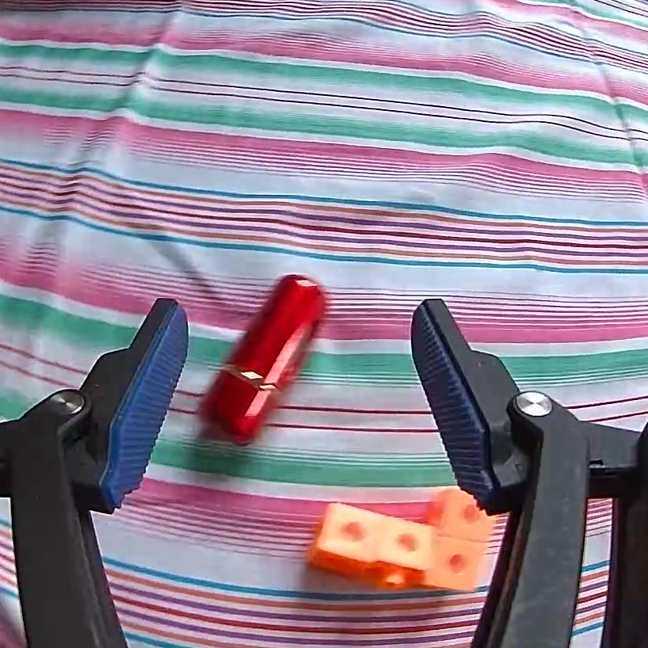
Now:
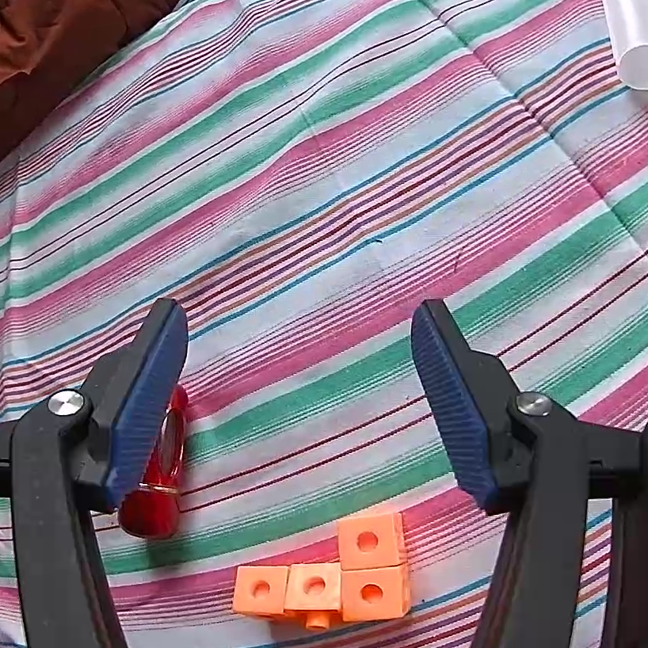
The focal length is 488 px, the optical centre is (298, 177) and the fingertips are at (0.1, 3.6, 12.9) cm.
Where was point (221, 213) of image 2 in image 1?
[408, 165]
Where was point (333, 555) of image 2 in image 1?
[424, 518]
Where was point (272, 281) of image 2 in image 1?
[439, 251]
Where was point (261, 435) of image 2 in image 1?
[383, 382]
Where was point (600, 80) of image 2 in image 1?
out of view
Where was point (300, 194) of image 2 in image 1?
[485, 194]
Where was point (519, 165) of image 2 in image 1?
[646, 277]
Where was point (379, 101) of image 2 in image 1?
[567, 163]
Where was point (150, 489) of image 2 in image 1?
[257, 385]
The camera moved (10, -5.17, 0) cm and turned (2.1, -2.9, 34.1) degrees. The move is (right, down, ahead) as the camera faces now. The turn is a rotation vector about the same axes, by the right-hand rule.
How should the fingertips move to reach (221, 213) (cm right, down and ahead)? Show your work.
In image 1: (408, 165)
Lens distortion: small
Corrected for the turn = (408, 165) rotated by (-2.1, 2.9, -34.1) degrees = (412, 114)
Shift in x = 412 - 221 = 191 px
Pixels from centre = 412 - 298 = 114 px
Depth = (focal length · move right - pixels from centre · move ahead) / shift = (488 · 10 - 114 · 0) / 191 = (4880 - 0) / 191 = 4880 / 191 = 25.5 cm
Right of the camera = (x - centre x) · depth / focal length = (221 - 298) · 25.5 / 488 = -4.0 cm
Down from the camera = (y - centre y) · depth / focal length = (213 - 177) · 25.5 / 488 = 1.9 cm
Offset = (right, down, depth) - fingertips = (-4.0, 1.9, 25.5) - (0.1, 3.6, 12.9) = (-4.1, -1.7, 12.6) cm
Between the fingers? no
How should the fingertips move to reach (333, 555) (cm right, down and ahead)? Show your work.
In image 1: (424, 518)
Lens distortion: too large to triangulate
Estimated depth ≈ 13.8 cm
Right of the camera ≈ 1.3 cm
Down from the camera ≈ 13.8 cm
Offset = (right, down, depth) - fingertips = (1.3, 13.8, 13.8) - (0.1, 3.6, 12.9) = (1.2, 10.2, 0.9) cm
Between the fingers? no
